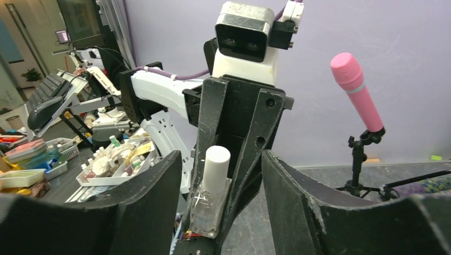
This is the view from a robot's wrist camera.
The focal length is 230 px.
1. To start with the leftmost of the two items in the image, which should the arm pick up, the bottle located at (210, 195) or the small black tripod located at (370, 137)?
the bottle
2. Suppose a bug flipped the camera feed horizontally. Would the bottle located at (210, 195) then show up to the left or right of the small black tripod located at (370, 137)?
right
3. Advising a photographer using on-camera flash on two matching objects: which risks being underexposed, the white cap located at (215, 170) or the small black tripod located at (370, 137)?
the small black tripod
